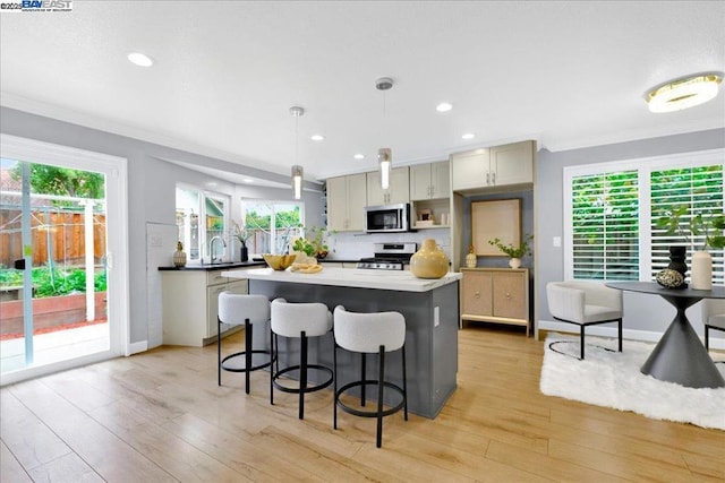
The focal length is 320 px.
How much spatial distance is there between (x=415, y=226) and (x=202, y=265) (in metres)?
3.09

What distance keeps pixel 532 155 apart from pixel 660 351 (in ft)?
7.51

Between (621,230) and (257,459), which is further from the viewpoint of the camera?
(621,230)

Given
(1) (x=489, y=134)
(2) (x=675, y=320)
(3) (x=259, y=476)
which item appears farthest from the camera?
(1) (x=489, y=134)

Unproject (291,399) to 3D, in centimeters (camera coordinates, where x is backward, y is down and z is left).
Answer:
(-246, 121, 54)

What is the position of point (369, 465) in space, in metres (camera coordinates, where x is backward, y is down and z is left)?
(-1.72, 1.20, -0.04)

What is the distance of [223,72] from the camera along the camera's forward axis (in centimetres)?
235

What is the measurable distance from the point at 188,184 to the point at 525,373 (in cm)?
457

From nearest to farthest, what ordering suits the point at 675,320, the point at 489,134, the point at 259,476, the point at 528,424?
1. the point at 259,476
2. the point at 528,424
3. the point at 675,320
4. the point at 489,134

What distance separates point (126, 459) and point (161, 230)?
2.71 m

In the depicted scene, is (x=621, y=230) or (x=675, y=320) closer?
(x=675, y=320)

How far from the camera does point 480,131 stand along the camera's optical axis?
12.0 ft

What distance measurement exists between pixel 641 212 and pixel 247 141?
15.7 feet

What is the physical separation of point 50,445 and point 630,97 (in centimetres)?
497

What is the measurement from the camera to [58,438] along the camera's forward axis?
78.0 inches

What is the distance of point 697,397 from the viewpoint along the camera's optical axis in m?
2.34

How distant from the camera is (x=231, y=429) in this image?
2061 millimetres

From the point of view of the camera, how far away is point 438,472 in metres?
1.65

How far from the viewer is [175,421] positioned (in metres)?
2.15

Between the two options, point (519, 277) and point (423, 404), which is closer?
point (423, 404)

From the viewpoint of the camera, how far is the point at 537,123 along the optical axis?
134 inches

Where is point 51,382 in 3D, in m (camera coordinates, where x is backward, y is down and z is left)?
(-2.78, 1.22, 2.68)

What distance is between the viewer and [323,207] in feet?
20.6
